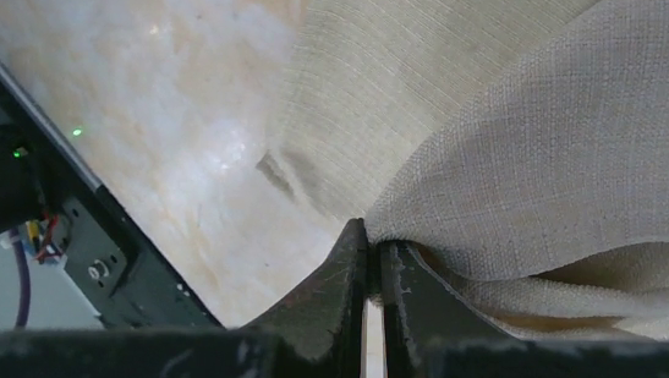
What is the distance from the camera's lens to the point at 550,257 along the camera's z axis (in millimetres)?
135

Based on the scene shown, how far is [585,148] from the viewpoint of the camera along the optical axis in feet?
0.416

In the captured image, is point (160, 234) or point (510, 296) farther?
point (160, 234)

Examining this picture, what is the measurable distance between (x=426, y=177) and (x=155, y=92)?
19.3 centimetres

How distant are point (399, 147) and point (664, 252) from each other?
96 mm

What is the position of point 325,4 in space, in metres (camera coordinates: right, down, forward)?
(-0.003, -0.068, 0.191)

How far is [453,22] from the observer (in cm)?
16.5

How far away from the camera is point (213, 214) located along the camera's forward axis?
0.294m

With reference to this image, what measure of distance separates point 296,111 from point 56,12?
0.546 ft

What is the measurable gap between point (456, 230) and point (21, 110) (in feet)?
1.119

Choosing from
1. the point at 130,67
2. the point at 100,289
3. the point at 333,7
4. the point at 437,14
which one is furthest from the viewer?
the point at 100,289

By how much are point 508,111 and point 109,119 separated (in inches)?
10.06

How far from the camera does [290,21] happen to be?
8.07 inches

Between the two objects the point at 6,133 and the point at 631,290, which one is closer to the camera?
the point at 631,290

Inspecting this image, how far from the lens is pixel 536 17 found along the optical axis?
148mm

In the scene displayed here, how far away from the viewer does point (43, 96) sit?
347mm

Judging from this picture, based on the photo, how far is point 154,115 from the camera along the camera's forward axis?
286 mm

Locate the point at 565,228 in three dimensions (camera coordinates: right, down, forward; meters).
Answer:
(0.060, 0.010, 0.133)

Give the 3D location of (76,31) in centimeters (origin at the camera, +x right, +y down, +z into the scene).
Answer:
(-13.8, -8.5, 29.4)

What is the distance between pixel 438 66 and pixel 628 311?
3.79 inches

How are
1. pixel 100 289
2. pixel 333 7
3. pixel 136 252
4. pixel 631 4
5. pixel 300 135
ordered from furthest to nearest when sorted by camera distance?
pixel 100 289, pixel 136 252, pixel 300 135, pixel 333 7, pixel 631 4

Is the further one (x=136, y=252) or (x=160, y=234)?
(x=136, y=252)

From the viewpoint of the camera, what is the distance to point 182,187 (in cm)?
30.0
